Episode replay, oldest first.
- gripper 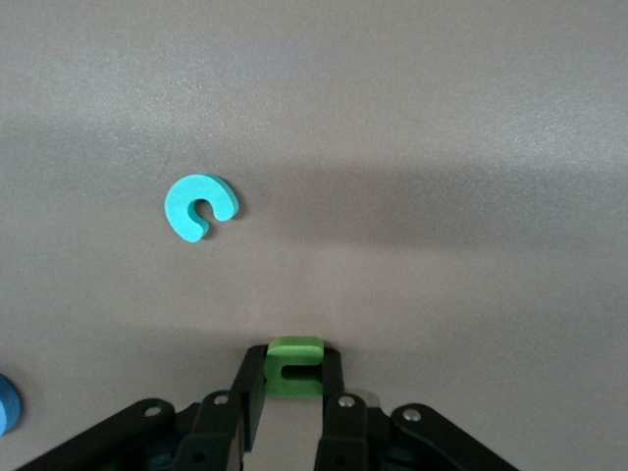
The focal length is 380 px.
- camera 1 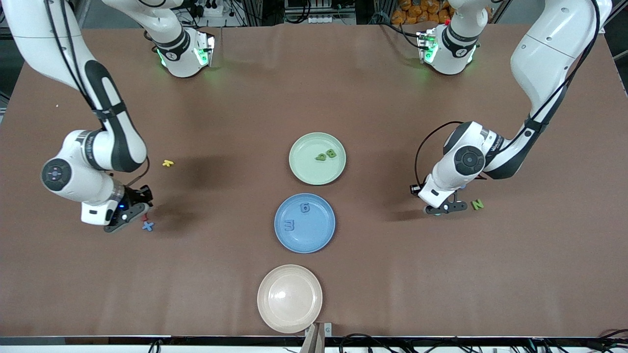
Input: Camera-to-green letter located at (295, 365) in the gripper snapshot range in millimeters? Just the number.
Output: 155
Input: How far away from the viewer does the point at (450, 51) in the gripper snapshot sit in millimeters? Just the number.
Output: 131
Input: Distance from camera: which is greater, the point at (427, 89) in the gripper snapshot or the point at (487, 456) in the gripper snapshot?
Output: point at (427, 89) in the gripper snapshot
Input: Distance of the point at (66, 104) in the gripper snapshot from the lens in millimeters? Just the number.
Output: 137
